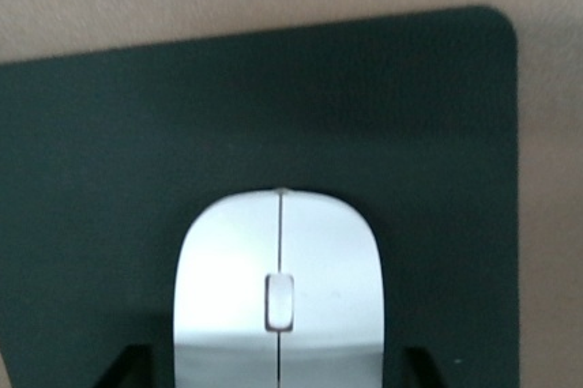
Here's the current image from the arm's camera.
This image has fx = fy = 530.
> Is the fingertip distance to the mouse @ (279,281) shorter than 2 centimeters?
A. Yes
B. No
B
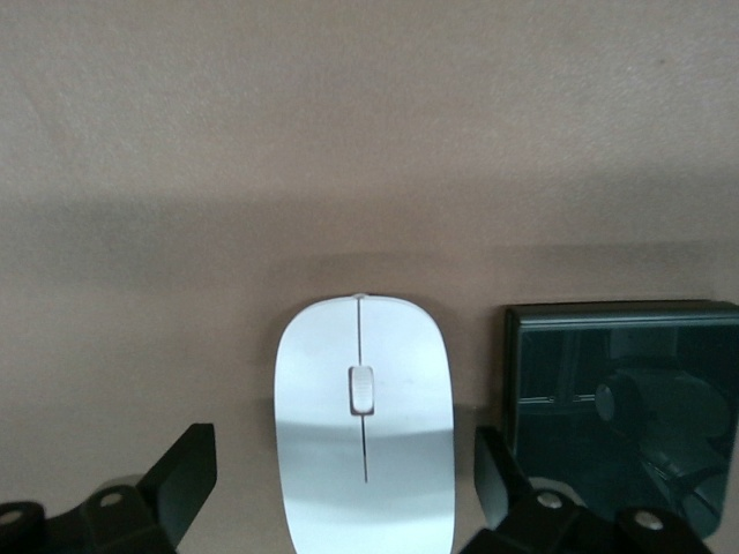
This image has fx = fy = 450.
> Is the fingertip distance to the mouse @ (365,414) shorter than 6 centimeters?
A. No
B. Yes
B
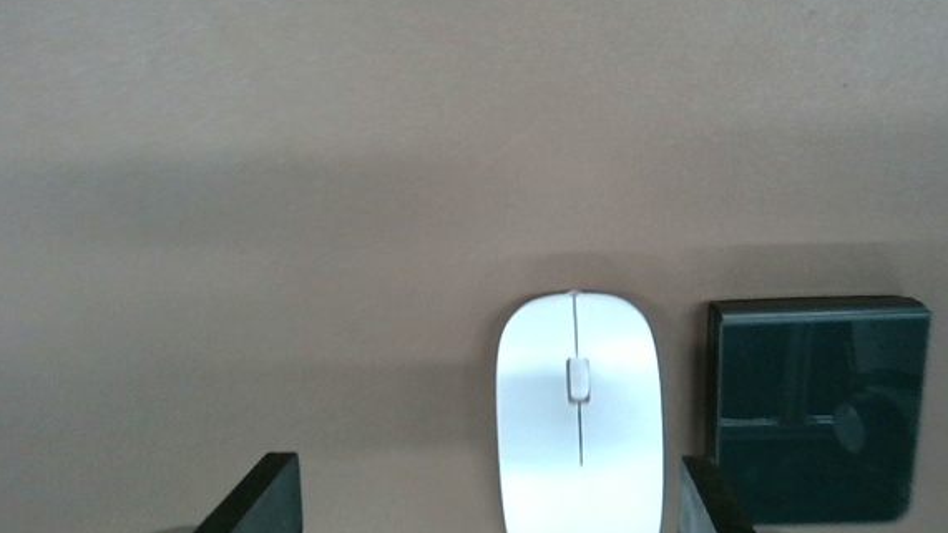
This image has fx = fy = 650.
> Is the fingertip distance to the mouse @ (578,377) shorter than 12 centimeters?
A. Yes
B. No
A
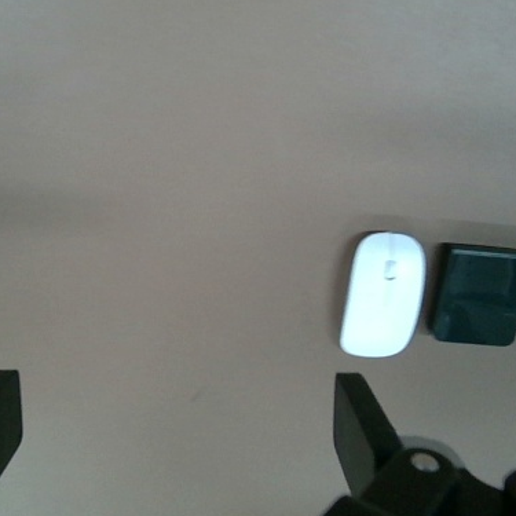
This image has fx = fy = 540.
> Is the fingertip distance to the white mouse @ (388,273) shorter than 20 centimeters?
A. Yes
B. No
B
